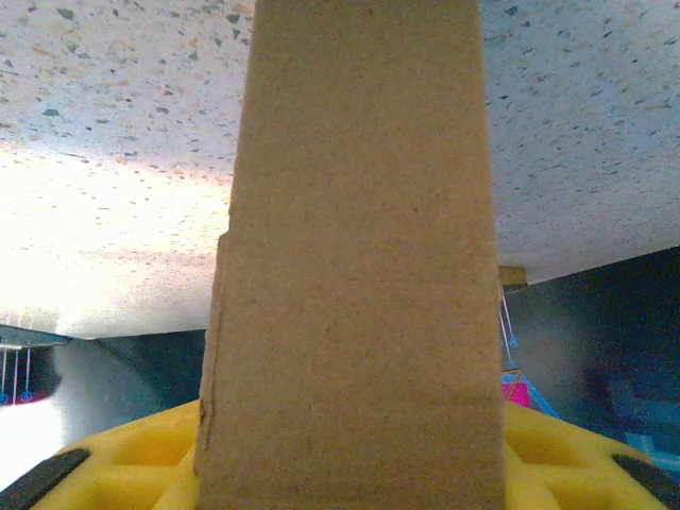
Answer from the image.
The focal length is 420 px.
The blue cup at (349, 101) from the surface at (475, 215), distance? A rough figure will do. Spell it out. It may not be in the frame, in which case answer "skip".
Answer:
skip
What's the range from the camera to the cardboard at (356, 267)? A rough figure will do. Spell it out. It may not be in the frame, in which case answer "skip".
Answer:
six centimetres
